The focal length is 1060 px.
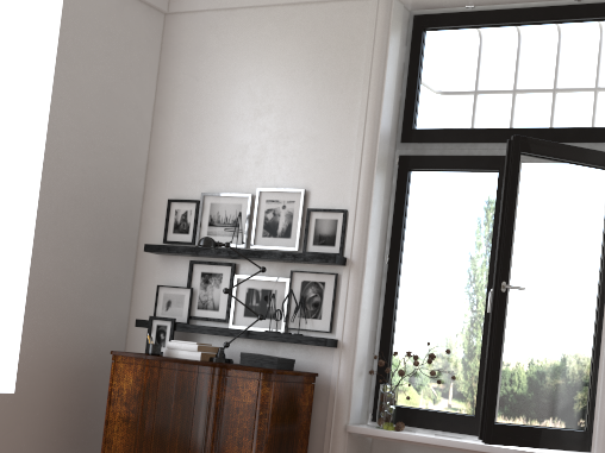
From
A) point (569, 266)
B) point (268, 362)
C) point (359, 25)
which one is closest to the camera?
point (569, 266)

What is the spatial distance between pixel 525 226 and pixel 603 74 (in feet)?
3.73

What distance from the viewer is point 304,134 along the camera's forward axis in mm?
7033

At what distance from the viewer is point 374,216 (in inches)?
265

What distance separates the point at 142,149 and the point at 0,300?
153 centimetres

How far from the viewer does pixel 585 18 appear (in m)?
6.46

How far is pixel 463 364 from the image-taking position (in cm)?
652

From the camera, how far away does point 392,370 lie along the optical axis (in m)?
6.76

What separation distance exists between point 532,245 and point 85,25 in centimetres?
327

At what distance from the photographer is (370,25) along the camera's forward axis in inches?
271

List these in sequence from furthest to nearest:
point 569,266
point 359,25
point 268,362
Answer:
point 359,25, point 268,362, point 569,266

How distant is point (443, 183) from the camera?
22.3 feet

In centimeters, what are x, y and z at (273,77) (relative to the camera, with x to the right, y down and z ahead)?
(-20, -100, 723)

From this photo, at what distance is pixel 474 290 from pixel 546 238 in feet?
2.36

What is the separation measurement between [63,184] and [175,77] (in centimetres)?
125

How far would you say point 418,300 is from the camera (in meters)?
6.74

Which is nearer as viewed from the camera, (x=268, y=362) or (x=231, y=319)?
(x=268, y=362)

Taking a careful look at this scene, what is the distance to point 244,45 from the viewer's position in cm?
739

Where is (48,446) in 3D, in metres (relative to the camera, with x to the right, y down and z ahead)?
(-1.66, 1.44, 6.87)

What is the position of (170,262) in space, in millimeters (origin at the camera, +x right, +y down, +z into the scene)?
(-920, 253, 7423)

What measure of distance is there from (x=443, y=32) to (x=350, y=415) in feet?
8.40

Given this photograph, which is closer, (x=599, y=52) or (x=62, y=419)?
(x=599, y=52)
